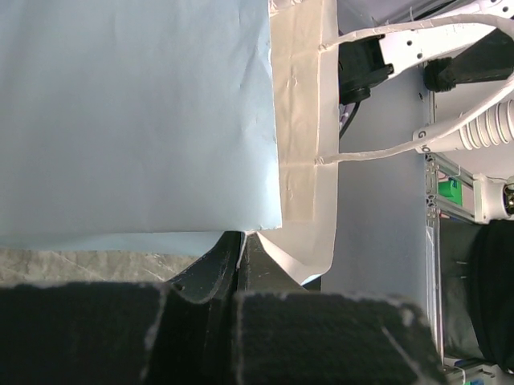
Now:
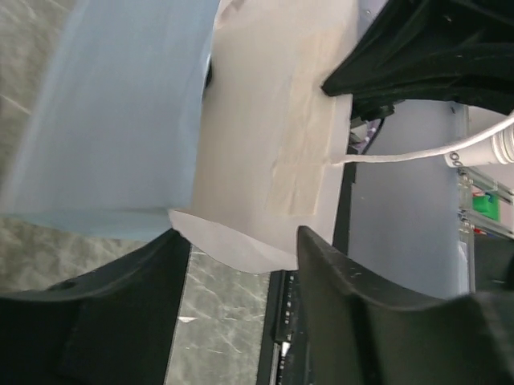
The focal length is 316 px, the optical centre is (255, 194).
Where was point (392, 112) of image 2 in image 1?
[368, 96]
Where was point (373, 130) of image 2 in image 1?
[347, 115]
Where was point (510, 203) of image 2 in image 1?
[472, 188]
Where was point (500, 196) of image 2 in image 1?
[463, 181]
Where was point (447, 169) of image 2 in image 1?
[416, 155]
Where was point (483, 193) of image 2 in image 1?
[447, 178]
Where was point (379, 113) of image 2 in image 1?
[355, 96]
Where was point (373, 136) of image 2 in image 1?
[346, 122]
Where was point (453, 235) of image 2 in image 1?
[421, 220]
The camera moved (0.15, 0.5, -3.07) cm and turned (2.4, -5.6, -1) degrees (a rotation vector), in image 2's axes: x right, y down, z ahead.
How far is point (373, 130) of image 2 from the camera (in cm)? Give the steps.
Match in image 1: (347, 115)
Lens distortion: small
Corrected for the turn = (347, 115) rotated by (-2.4, 5.6, 1) degrees = (382, 128)
Shift in x = 382 - 373 = 9 px, too small to triangulate
Depth ~ 62.2 cm
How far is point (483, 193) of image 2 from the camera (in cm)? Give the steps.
Match in image 1: (447, 178)
Lens distortion: small
Corrected for the turn = (447, 178) rotated by (-2.4, 5.6, 1) degrees = (492, 194)
Shift in x = 492 - 483 = 9 px, too small to triangulate
Depth ~ 85.3 cm
